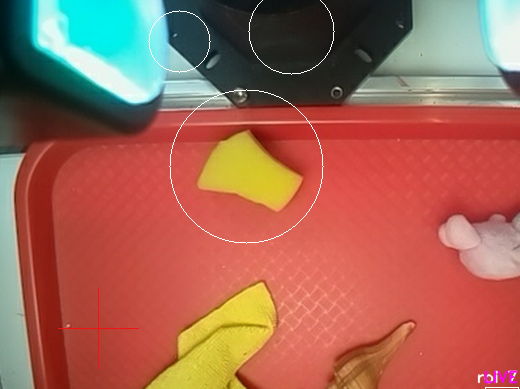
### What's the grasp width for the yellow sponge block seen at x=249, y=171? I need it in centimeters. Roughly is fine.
The yellow sponge block seen at x=249, y=171: about 3cm.

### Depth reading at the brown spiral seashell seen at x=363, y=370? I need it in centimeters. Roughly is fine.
Approximately 27cm.

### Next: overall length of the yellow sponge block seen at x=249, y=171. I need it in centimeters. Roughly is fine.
It comes to about 6cm.

